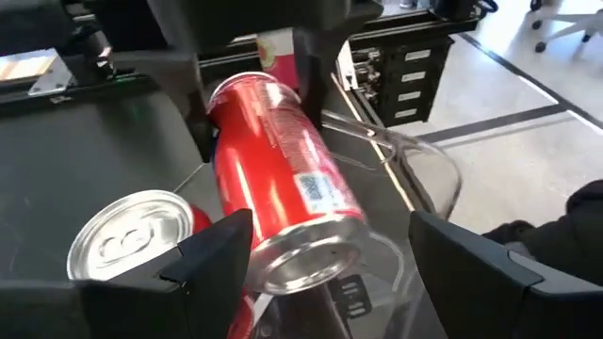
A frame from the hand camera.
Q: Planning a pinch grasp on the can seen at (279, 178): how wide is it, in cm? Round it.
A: 6
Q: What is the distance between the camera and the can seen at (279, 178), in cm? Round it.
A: 13
